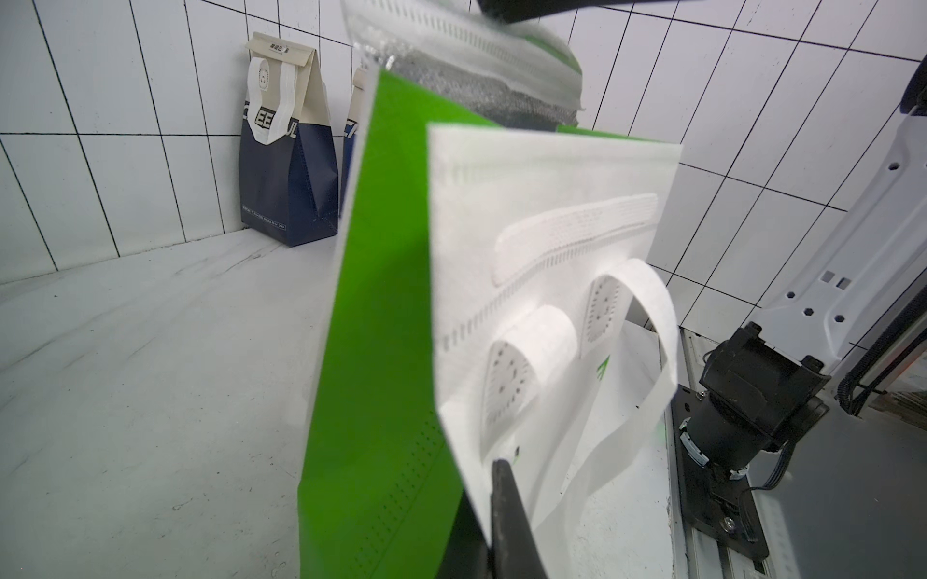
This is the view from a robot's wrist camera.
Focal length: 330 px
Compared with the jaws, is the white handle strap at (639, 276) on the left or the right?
right
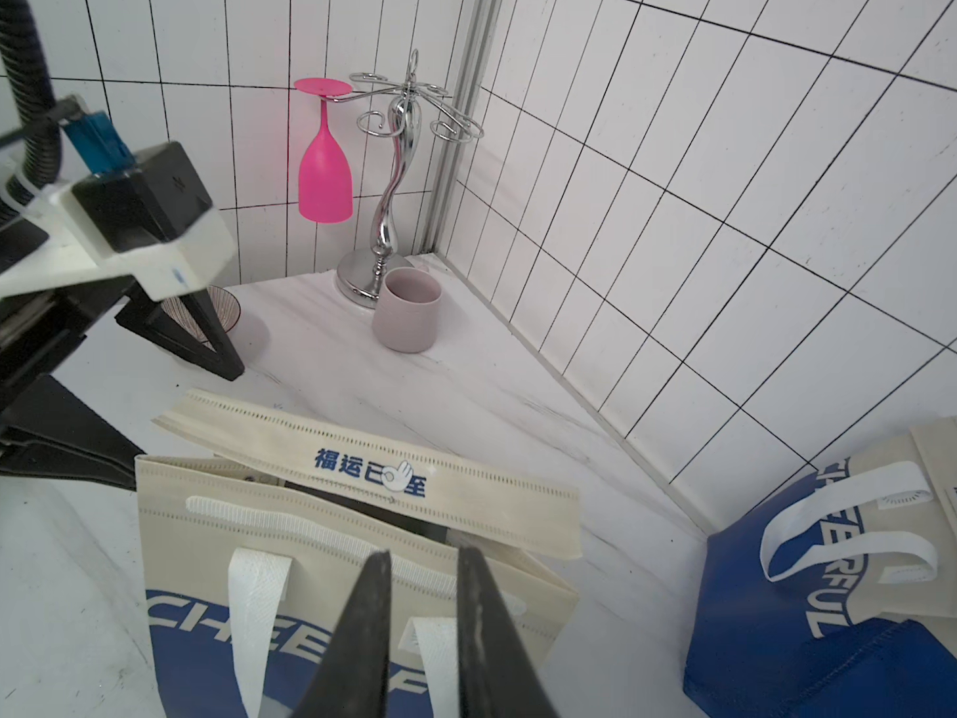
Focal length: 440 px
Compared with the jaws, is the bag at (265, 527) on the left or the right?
left
